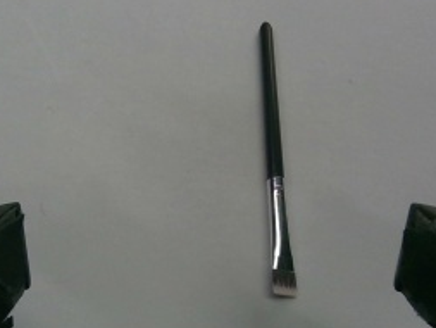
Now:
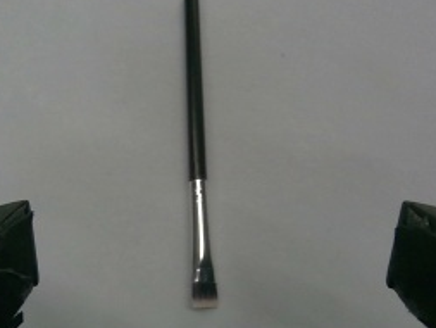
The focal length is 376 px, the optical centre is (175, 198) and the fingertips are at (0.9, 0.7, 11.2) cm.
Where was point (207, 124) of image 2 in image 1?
[283, 133]
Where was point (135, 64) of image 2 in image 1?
[214, 83]
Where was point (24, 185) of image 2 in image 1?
[109, 177]
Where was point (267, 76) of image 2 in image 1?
[338, 98]
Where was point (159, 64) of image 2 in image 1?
[237, 83]
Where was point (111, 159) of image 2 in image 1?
[191, 159]
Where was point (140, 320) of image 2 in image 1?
[217, 305]
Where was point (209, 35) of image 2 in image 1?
[282, 63]
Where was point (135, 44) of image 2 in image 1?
[215, 66]
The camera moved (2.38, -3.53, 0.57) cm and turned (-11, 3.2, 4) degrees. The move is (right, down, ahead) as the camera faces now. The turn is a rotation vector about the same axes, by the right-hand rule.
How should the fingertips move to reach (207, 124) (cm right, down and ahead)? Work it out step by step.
Match in image 1: (283, 133)
Lens distortion: small
With the camera's turn undone = (283, 133) rotated by (11, -3.2, -4) degrees = (258, 50)
Disparity in y = 50 - 124 = -74 px
Pixels from centre = 50 - 198 = -148 px
Depth = (focal length * move down - pixels from centre * move ahead) / disparity = (376 * (-3.53) - (-148) * 0.57) / (-74) = (-1327.28 - (-84.36)) / (-74) = -1242.92 / (-74) = 16.8 cm
Right of the camera = (x - centre x) * depth / focal length = (207 - 175) * 16.8 / 376 = 1.4 cm
Down from the camera = (y - centre y) * depth / focal length = (124 - 198) * 16.8 / 376 = -3.3 cm
Offset = (right, down, depth) - fingertips = (1.4, -3.3, 16.8) - (0.9, 0.7, 11.2) = (0.5, -4.0, 5.6) cm
Is that point where the fingertips would close? no
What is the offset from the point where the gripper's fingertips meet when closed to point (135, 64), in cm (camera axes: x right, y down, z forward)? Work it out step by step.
Match in image 1: (214, 83)
Lens distortion: small
With the camera's turn undone = (214, 83) rotated by (11, -3.2, -4) degrees = (184, -3)
Disparity in y = -3 - 64 = -67 px
Pixels from centre = -3 - 198 = -201 px
Depth = (focal length * move down - pixels from centre * move ahead) / disparity = (376 * (-3.53) - (-201) * 0.57) / (-67) = (-1327.28 - (-114.57)) / (-67) = -1212.71 / (-67) = 18.1 cm
Right of the camera = (x - centre x) * depth / focal length = (135 - 175) * 18.1 / 376 = -1.9 cm
Down from the camera = (y - centre y) * depth / focal length = (64 - 198) * 18.1 / 376 = -6.5 cm
Offset = (right, down, depth) - fingertips = (-1.9, -6.5, 18.1) - (0.9, 0.7, 11.2) = (-2.8, -7.2, 6.9) cm
Is that point where the fingertips would close? no
